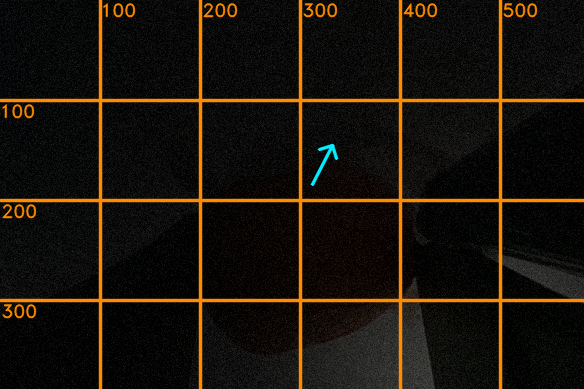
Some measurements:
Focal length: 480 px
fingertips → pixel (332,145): 0.04 m
